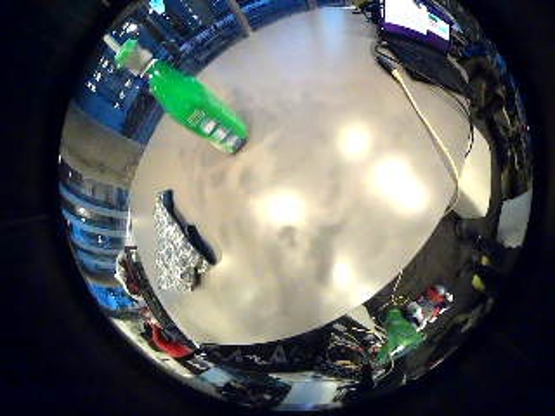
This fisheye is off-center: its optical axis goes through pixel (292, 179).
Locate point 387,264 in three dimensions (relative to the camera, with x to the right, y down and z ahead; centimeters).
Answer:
(13.8, 13.5, 14.1)

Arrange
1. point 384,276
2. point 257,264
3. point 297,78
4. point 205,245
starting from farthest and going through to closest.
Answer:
point 297,78
point 205,245
point 257,264
point 384,276

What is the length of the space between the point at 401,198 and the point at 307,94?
0.845ft

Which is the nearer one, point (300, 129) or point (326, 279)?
point (326, 279)

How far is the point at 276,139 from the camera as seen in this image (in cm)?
23.3

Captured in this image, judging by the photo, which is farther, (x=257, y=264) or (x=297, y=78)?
(x=297, y=78)

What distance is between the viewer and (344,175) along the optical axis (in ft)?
0.62

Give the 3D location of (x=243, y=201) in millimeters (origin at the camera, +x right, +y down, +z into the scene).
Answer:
(-91, 49, 218)

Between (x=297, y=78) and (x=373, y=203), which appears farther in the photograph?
(x=297, y=78)

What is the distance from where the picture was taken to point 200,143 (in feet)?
0.95

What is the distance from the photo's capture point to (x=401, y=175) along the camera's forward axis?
0.17 meters

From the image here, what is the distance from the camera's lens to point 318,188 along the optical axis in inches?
7.68

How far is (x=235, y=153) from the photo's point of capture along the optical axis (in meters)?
0.25

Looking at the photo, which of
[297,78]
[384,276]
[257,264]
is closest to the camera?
[384,276]

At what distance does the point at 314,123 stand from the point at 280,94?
11.8 centimetres

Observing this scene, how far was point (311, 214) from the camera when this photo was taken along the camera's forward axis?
7.40 inches

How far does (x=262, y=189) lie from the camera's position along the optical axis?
215 millimetres

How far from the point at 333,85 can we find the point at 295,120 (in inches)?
4.67

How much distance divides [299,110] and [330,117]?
63 mm

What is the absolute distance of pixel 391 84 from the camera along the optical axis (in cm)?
21.0

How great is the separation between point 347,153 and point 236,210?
214 mm

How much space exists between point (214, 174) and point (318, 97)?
268mm

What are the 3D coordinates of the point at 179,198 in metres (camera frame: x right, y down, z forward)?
(-0.304, 0.064, 0.266)
